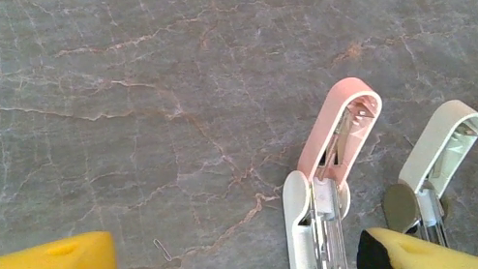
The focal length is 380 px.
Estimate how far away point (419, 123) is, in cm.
28.4
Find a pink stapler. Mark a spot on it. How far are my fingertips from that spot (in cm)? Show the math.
Where the fingertips would meet: at (233, 250), depth ≈ 9.4 cm
Pink stapler: at (315, 191), depth ≈ 19.9 cm
Ahead = object depth − fingertip depth = 19.9 − 9.4 = 10.5 cm
Right of the fingertips ≈ 4.5 cm
Down from the fingertips ≈ 0.8 cm
Total distance = √(ahead² + right² + down²) = √(10.5² + 4.5² + 0.8²) = 11.5 cm
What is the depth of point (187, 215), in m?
0.192
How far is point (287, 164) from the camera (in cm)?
22.6
